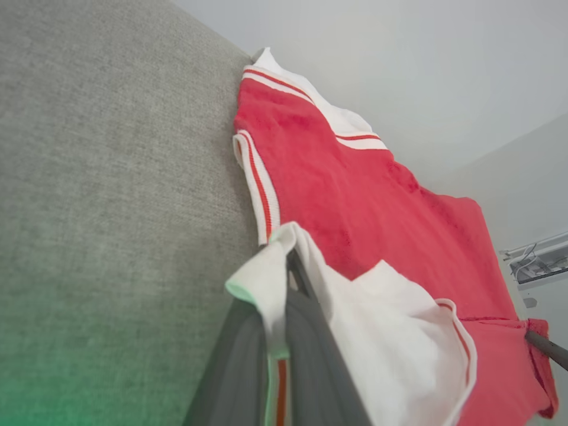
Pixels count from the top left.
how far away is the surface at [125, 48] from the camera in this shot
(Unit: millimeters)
152 mm
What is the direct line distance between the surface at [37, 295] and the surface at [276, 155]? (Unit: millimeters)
136 mm
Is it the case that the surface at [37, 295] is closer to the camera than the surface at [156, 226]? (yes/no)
yes
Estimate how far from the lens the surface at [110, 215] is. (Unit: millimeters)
106 mm
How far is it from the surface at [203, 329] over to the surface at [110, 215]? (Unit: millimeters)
55 mm
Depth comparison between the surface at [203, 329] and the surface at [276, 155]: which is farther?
the surface at [276, 155]
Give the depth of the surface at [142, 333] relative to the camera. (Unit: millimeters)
96 mm
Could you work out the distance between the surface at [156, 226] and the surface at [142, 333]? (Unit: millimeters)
40 mm
